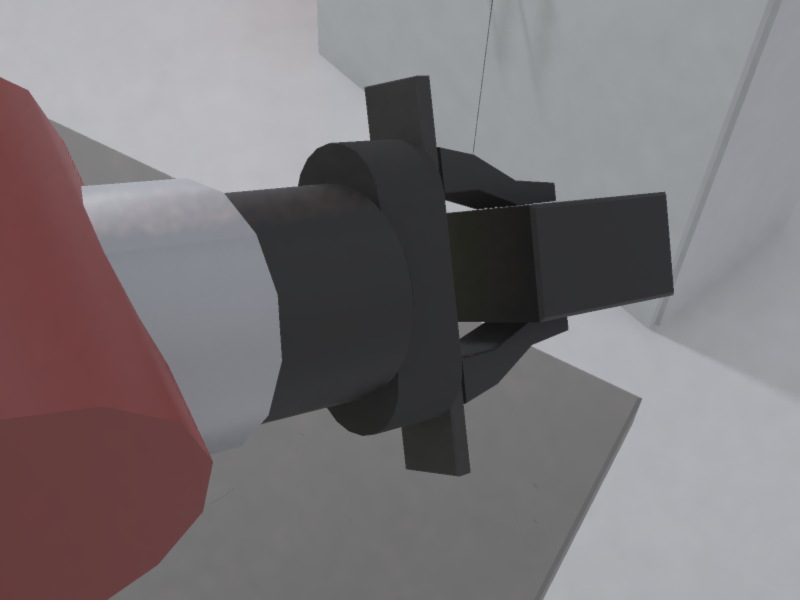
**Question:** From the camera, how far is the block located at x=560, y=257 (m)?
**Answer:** Maybe 0.37 m.

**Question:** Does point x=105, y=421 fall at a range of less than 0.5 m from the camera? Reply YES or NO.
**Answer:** YES

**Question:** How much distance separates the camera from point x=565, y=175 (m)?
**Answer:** I'd say 1.63 m.

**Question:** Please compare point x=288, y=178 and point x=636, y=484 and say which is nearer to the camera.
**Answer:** Point x=636, y=484 is in front.

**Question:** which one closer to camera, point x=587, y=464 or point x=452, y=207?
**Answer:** Point x=587, y=464 is nearer the lens.

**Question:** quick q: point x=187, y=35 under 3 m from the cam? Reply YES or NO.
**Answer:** YES

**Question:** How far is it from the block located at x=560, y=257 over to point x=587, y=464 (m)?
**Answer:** Roughly 0.20 m.

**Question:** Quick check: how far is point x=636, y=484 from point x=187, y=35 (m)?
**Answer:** 1.05 m

